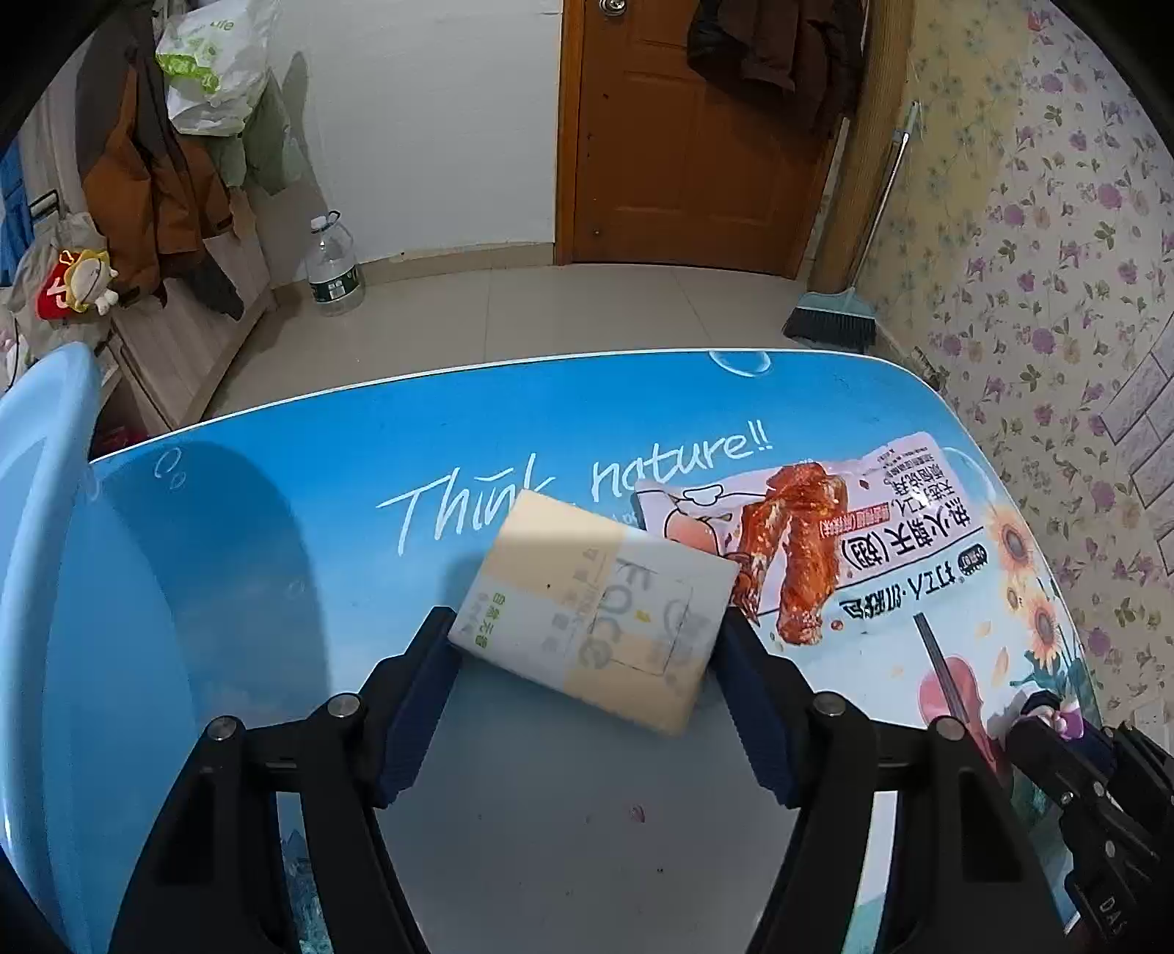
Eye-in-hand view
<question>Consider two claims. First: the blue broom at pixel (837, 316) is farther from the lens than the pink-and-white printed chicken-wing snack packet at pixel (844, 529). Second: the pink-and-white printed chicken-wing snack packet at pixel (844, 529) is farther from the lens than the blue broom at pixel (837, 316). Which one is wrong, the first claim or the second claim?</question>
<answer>The second claim.</answer>
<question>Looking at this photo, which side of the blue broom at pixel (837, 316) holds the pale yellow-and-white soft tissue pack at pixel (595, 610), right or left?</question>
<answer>Left.</answer>
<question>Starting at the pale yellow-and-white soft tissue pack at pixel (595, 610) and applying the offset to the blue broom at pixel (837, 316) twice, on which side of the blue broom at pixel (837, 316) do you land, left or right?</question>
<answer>Right.</answer>
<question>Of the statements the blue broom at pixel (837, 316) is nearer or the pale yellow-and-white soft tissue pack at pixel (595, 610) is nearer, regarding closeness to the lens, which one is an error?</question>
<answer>The blue broom is nearer.</answer>
